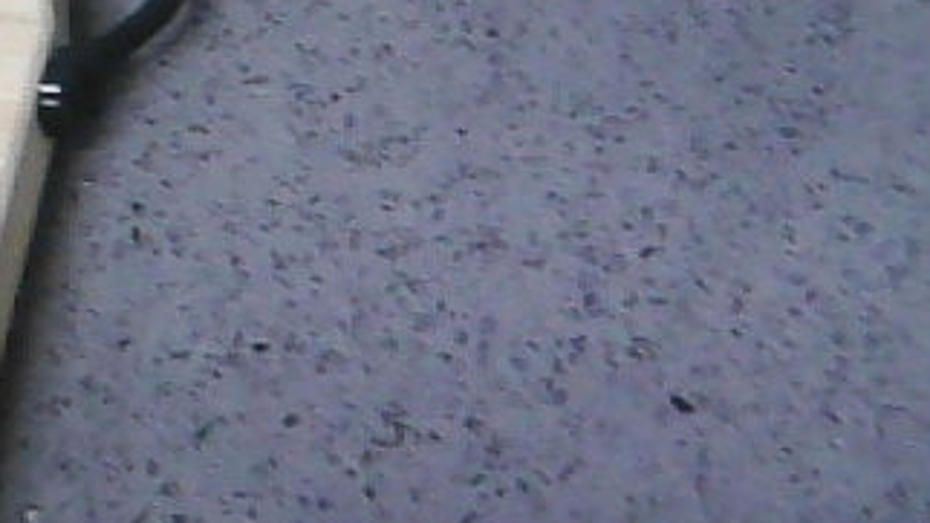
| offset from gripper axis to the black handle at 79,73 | left: 6.9 cm; down: 2.1 cm |
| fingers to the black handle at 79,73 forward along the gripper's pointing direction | 14.6 cm |
